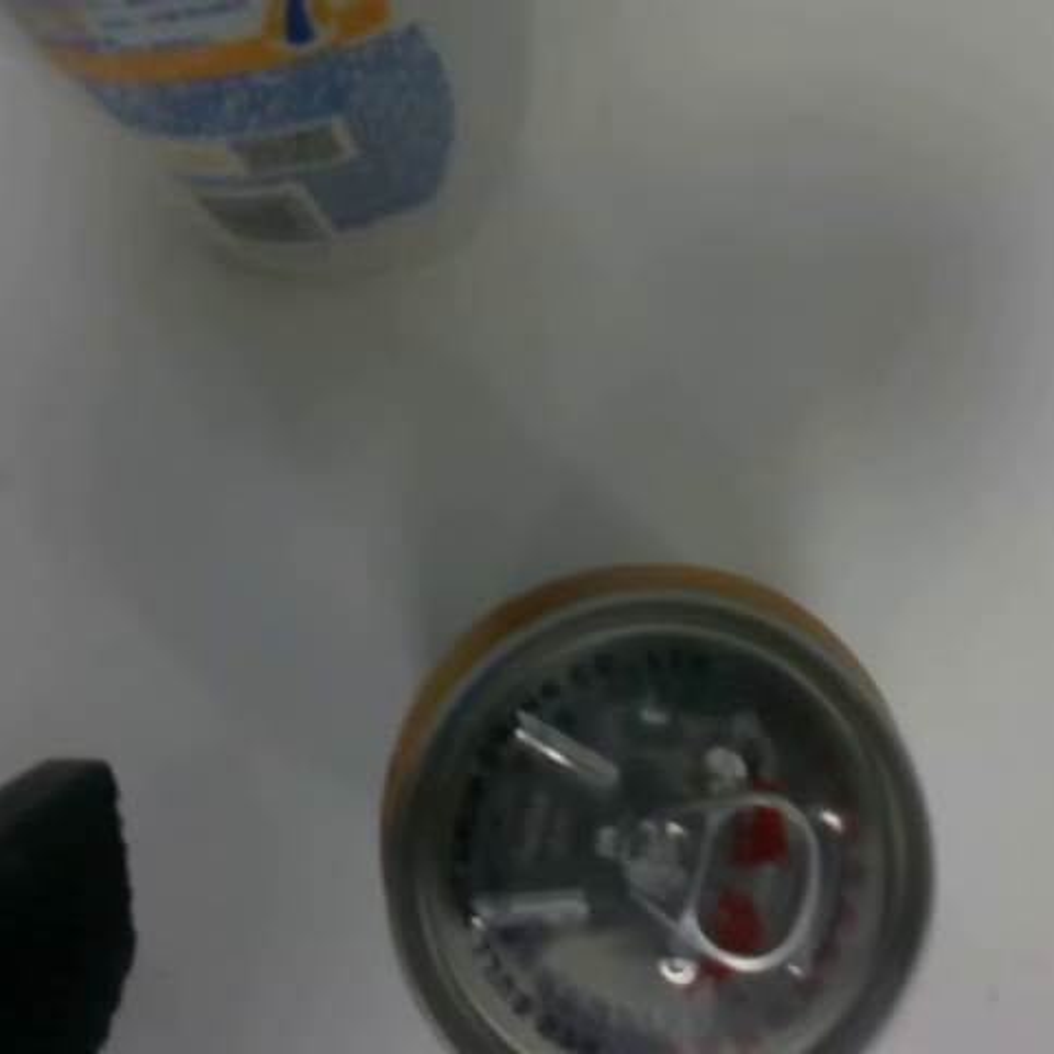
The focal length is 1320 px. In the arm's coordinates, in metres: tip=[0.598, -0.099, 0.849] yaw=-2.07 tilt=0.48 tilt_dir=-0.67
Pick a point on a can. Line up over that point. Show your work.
Can: at (659, 844)
Spot straight below the gripper: (665, 835)
Gap right in the picture ≈ 0.000 m
Gap up in the picture ≈ -0.001 m
Picture right, in the arm's axes = (cos(yaw), sin(yaw)) = (cos(-2.07), sin(-2.07)) = (-0.479, -0.878)
Picture up, in the arm's axes = (-sin(yaw), cos(yaw)) = (0.878, -0.479)
Move = gap right × picture right + gap up × picture up = 0.000 × (-0.479, -0.878) + (-0.001) × (0.878, -0.479) = (-0.001, 0.000) m
Goal = tip + move = (0.598, -0.099) + (-0.001, 0.000) = (0.597, -0.099) m
Length of the move = √((-0.001)² + 0.000²) = 0.001 m
Lined up before moving (within 0.02 m)? 0.001 < 0.02, so yes
